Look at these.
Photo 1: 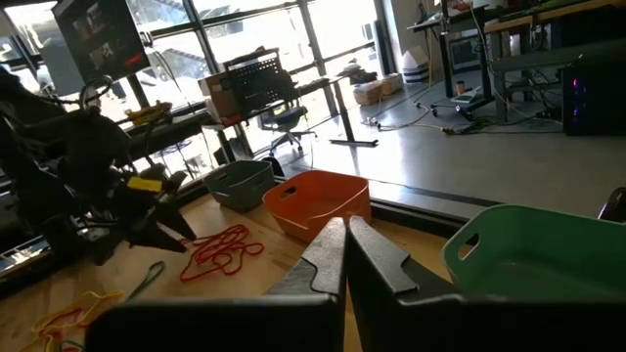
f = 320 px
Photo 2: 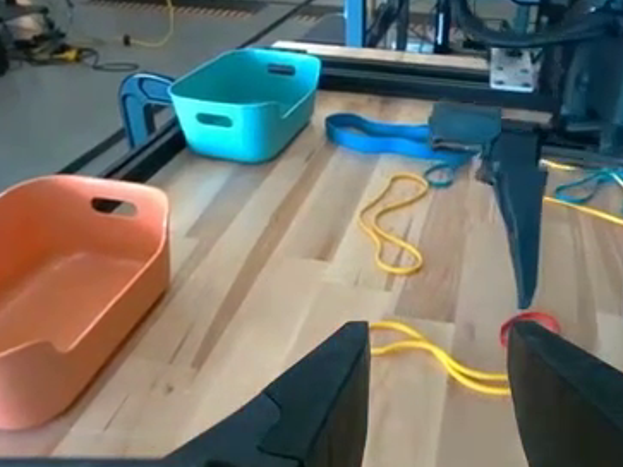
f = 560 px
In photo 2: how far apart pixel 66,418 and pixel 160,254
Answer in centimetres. 10.1 centimetres.
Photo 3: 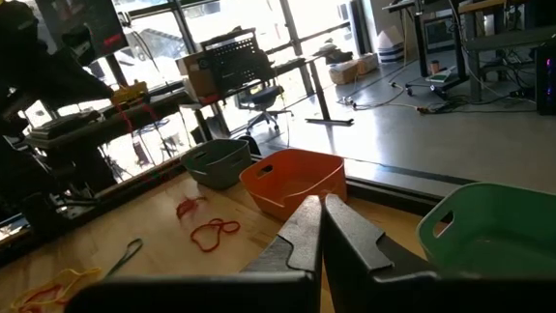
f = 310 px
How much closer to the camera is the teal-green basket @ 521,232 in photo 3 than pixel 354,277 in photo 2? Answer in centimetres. 11.7 centimetres.
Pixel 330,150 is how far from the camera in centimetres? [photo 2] 53.9 centimetres.
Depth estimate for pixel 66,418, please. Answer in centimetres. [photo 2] 29.6 centimetres.
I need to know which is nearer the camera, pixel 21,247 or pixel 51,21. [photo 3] Pixel 21,247.
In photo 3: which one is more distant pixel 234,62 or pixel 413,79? Pixel 413,79.
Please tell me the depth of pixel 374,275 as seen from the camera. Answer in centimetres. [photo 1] 6.9 centimetres.
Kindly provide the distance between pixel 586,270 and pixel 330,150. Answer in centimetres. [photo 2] 26.6 centimetres.
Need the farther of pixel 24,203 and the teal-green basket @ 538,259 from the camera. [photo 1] Pixel 24,203.
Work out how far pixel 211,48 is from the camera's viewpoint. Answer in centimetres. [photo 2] 372.4 centimetres.
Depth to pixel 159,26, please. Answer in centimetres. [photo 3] 350.2 centimetres.
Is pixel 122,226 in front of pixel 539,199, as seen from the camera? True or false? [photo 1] True.
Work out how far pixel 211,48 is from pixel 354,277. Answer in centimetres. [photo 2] 361.6 centimetres.
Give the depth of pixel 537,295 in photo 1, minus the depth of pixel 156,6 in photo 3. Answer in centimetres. -321.0 centimetres.
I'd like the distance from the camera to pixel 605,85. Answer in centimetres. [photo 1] 205.9 centimetres.
